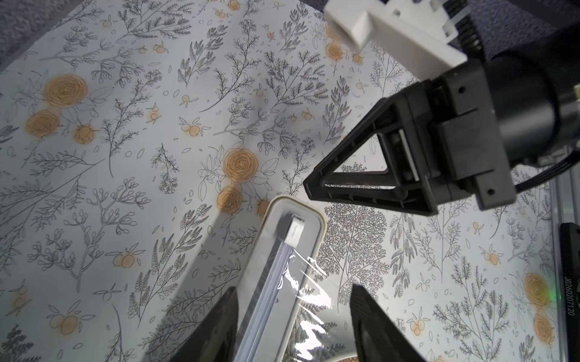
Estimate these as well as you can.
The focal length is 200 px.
how far is it pixel (101, 122) to the white block at (398, 31)

They're about 11.4 inches apart.

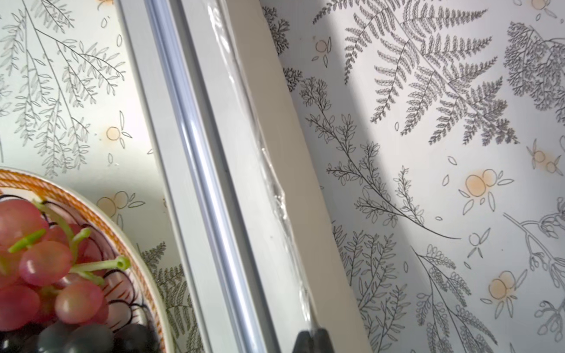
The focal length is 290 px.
how far is it the plate at (2, 179) to pixel (458, 117)

They're about 10.0 inches apart.

